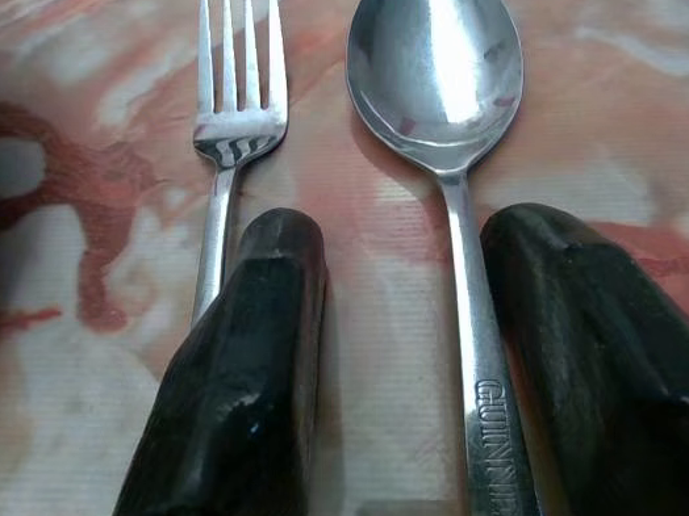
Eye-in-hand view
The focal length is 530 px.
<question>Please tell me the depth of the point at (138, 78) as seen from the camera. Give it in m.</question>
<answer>0.141</answer>
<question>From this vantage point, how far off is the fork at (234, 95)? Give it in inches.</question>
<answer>5.1</answer>
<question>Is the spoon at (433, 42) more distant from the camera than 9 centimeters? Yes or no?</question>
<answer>yes</answer>
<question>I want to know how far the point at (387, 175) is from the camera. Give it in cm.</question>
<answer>11.5</answer>
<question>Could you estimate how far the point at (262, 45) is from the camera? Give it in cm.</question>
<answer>14.2</answer>
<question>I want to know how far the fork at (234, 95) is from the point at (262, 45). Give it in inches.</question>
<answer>0.9</answer>
